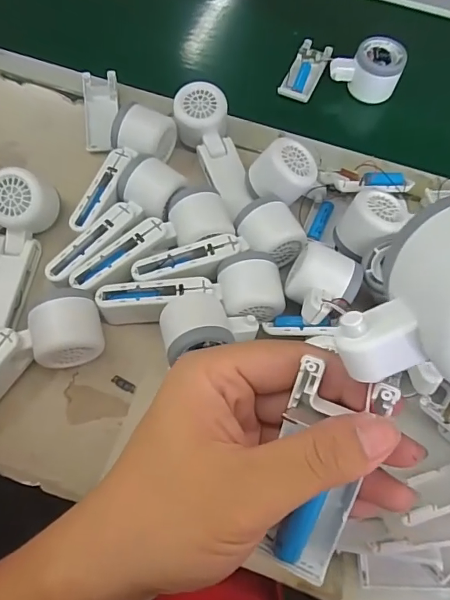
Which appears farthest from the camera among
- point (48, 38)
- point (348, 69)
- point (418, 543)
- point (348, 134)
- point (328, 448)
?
point (48, 38)

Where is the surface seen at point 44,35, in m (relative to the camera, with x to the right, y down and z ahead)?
(-0.644, -0.943, 1.613)

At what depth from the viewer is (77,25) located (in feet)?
5.330

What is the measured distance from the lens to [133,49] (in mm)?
1733

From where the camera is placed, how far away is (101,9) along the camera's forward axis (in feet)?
5.414

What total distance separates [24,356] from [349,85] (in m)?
0.492

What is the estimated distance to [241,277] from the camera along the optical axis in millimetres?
418

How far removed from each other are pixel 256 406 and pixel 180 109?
386 mm

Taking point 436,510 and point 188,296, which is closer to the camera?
point 436,510

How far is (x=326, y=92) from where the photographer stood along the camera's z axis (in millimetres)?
593

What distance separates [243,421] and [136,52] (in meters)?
1.885

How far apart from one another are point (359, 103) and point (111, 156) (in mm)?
338

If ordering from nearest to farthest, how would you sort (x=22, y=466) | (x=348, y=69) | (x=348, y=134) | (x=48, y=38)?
(x=22, y=466) < (x=348, y=69) < (x=348, y=134) < (x=48, y=38)

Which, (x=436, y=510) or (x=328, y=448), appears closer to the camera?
(x=328, y=448)

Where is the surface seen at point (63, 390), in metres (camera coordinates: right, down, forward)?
(-0.145, 0.082, 0.408)

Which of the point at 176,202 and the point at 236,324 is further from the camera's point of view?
the point at 176,202

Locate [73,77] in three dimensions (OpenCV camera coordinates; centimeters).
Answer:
(-18.6, -27.3, 55.5)

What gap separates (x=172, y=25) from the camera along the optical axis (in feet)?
5.692

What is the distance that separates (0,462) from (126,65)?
173.7 cm

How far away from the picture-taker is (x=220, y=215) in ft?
1.465

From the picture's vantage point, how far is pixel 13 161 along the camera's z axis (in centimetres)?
51.8

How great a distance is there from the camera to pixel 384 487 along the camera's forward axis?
192mm

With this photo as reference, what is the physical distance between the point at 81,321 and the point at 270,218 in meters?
0.199
